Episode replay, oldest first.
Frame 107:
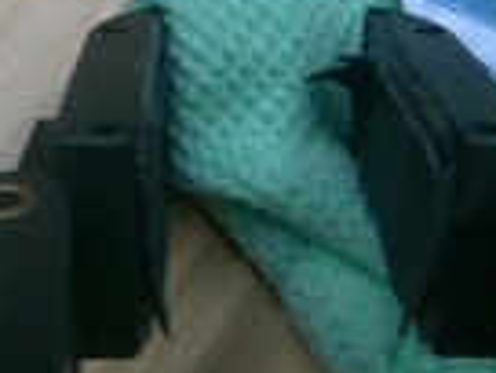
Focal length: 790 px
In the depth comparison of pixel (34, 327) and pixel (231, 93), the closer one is pixel (34, 327).
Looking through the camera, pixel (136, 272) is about 3.0 inches away.
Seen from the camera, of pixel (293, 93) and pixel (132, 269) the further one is pixel (293, 93).
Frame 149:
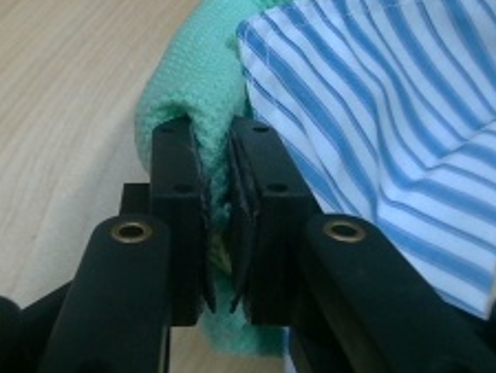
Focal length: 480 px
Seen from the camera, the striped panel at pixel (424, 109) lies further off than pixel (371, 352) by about 3.3 inches.
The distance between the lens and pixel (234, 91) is 4.3 inches.
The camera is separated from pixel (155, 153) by 3.7 inches.
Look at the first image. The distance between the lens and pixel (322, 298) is 3.7 inches.
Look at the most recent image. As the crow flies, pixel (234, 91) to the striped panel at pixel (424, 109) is 2.4 inches.
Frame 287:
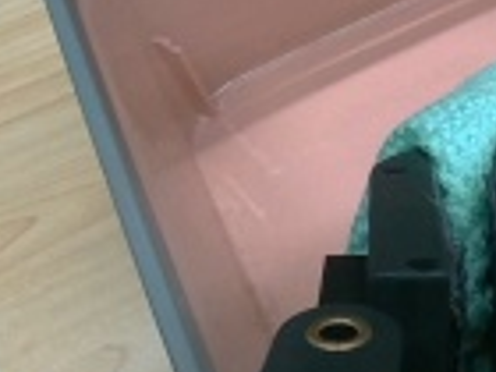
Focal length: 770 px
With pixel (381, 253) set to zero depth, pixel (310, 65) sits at 7.7 inches.
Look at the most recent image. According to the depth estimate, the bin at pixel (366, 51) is 10.9 inches from the camera.
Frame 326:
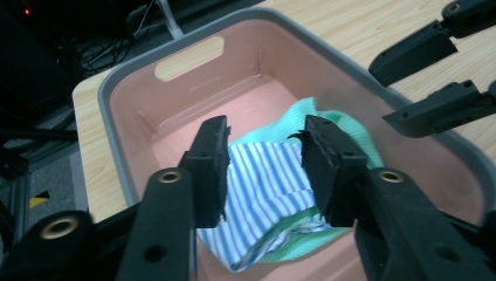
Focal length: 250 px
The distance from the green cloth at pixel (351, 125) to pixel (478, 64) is 8.4 inches.
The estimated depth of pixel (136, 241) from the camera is 2.1 inches.
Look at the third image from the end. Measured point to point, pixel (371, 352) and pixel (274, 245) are 1.1 inches apart.
